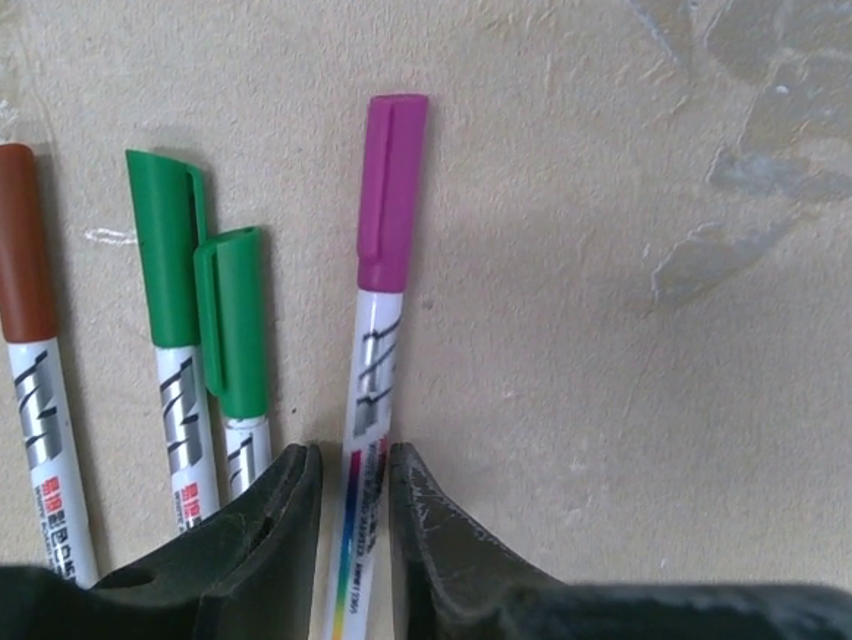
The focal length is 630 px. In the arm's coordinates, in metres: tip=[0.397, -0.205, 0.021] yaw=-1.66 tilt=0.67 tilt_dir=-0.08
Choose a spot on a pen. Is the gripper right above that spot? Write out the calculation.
Pen: pixel (5, 169)
Where the gripper would land: (356, 453)
Offset right in the picture ≈ -0.072 m
Offset up in the picture ≈ 0.064 m
Picture right, in the arm's axes = (cos(yaw), sin(yaw)) = (cos(-1.66), sin(-1.66)) = (-0.089, -0.996)
Picture up, in the arm's axes = (-sin(yaw), cos(yaw)) = (0.996, -0.089)
Move = offset right · picture right + offset up · picture up = -0.072 · (-0.089, -0.996) + 0.064 · (0.996, -0.089) = (0.070, 0.066) m
Goal = tip + move = (0.397, -0.205) + (0.070, 0.066) = (0.467, -0.139) m
Length of the move = √(0.070² + 0.066²) = 0.096 m
Lined up (within 0.02 m)? 0.096 ≥ 0.02, so no
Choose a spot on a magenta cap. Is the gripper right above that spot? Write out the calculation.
Magenta cap: pixel (398, 110)
Where the gripper would land: (356, 453)
Offset right in the picture ≈ 0.009 m
Offset up in the picture ≈ 0.075 m
Picture right, in the arm's axes = (cos(yaw), sin(yaw)) = (cos(-1.66), sin(-1.66)) = (-0.089, -0.996)
Picture up, in the arm's axes = (-sin(yaw), cos(yaw)) = (0.996, -0.089)
Move = offset right · picture right + offset up · picture up = 0.009 · (-0.089, -0.996) + 0.075 · (0.996, -0.089) = (0.074, -0.016) m
Goal = tip + move = (0.397, -0.205) + (0.074, -0.016) = (0.471, -0.221) m
Length of the move = √(0.074² + (-0.016)²) = 0.076 m
Lined up (within 0.02 m)? 0.076 ≥ 0.02, so no
